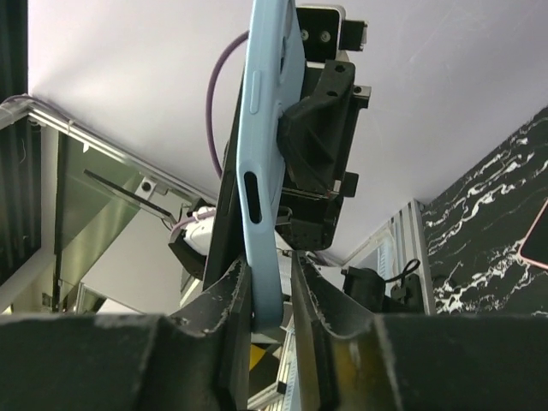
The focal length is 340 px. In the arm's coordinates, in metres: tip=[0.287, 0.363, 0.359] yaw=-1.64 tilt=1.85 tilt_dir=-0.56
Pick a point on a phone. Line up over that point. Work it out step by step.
Phone: at (533, 250)
Spot straight below the gripper: right of the image
Error right in the image ≈ 0.071 m (as if seen from straight overhead; perspective puts the point's pixel left of the landing spot)
Error up in the image ≈ 0.255 m
Image right, in the arm's axes = (cos(yaw), sin(yaw)) = (cos(-1.64), sin(-1.64)) = (-0.069, -0.998)
Image up, in the arm's axes = (-sin(yaw), cos(yaw)) = (0.998, -0.069)
Move = error right × image right + error up × image up = 0.071 × (-0.069, -0.998) + 0.255 × (0.998, -0.069) = (0.250, -0.088) m
Target = tip + move = (0.287, 0.363) + (0.250, -0.088) = (0.537, 0.275) m
Distance to move = √(0.250² + (-0.088)²) = 0.265 m
Already lined up (within 0.02 m)? 0.265 ≥ 0.02, so no
